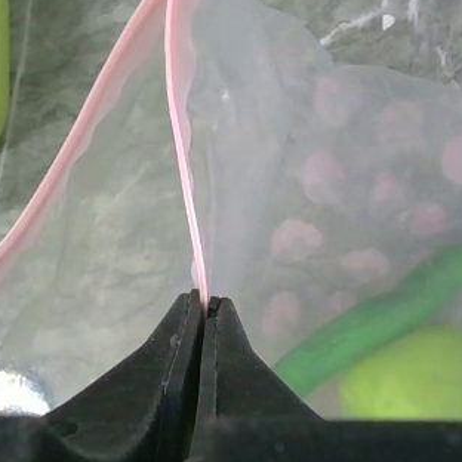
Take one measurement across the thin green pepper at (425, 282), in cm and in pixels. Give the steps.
Physical size ≈ 2.7 cm
Edge pixels: (416, 267), (442, 308)
Apparent size = √((442 − 416)² + (308 − 267)²) = 49 px
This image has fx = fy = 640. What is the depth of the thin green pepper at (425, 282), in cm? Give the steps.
Distance = focal length × physical size / apparent size = 640 × 2.7 / 49 = 35.3 cm
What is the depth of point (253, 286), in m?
0.356
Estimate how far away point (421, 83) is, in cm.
36.0
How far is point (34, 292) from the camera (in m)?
0.373
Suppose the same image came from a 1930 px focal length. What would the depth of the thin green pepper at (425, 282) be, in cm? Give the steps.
Distance = focal length × physical size / apparent size = 1930 × 2.7 / 49 = 106.3 cm
